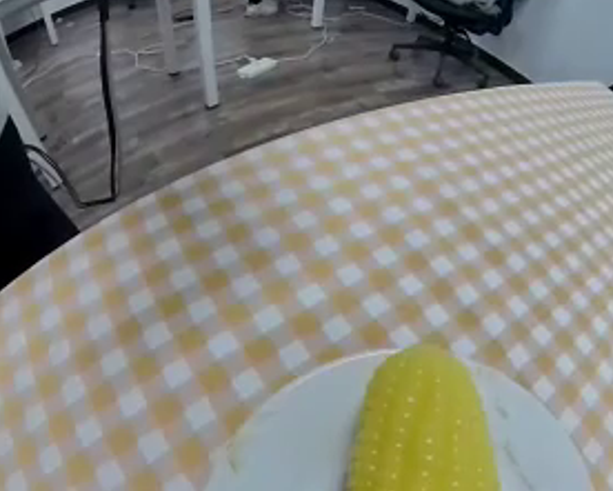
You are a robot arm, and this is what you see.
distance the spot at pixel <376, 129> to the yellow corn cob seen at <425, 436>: 0.203 metres.
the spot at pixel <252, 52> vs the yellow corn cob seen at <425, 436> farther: The spot at pixel <252, 52>.
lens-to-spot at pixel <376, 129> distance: 0.232 metres.
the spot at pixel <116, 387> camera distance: 0.133 metres.
